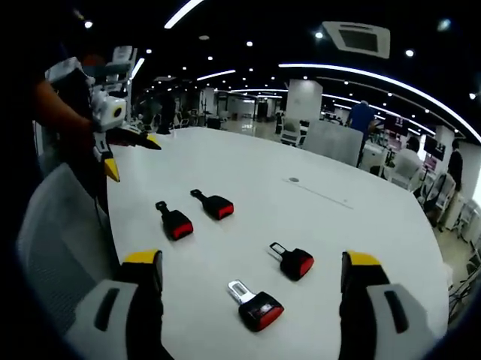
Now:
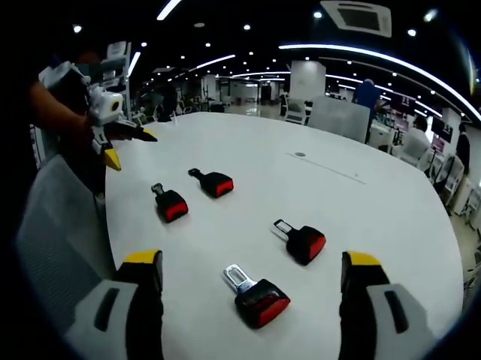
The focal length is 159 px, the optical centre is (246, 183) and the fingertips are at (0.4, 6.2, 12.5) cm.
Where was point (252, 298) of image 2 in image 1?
[253, 307]
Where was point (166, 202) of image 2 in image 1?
[172, 221]
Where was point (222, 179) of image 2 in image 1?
[223, 203]
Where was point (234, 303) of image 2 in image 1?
[238, 311]
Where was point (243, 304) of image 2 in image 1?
[246, 312]
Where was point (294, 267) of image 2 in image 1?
[286, 283]
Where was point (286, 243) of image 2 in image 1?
[280, 263]
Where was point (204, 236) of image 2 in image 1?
[208, 255]
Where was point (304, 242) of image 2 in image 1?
[295, 262]
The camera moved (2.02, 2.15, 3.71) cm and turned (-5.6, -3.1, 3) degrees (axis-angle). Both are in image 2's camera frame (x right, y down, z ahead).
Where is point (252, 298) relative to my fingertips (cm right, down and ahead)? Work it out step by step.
Match in image 1: (253, 307)
Lens distortion: too large to triangulate
Depth: about 13.5 cm
Right of the camera: about 0.6 cm
Down from the camera: about 12.3 cm
Offset = (right, down, depth) - fingertips = (0.6, 12.3, 13.5) - (0.4, 6.2, 12.5) = (0.2, 6.1, 1.0) cm
Is that point where the fingertips would close? no
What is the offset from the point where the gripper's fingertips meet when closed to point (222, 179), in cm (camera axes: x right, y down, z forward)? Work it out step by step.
Match in image 1: (223, 203)
Lens distortion: small
With the camera's turn undone = (223, 203) rotated by (5.6, 3.1, -3) degrees = (233, 188)
Parallax in x = 233 - 222 = 11 px
Pixels from centre = 233 - 246 = -13 px
Depth = (focal length * move right - pixels from centre * move ahead) / parallax = (159 * 2.02 - (-13) * 3.71) / 11 = (321.18 - (-48.23)) / 11 = 369.41 / 11 = 33.6 cm
Right of the camera: about -5.2 cm
Down from the camera: about -0.8 cm
Offset = (right, down, depth) - fingertips = (-5.2, -0.8, 33.6) - (0.4, 6.2, 12.5) = (-5.6, -7.0, 21.1) cm
Is that point where the fingertips would close? no
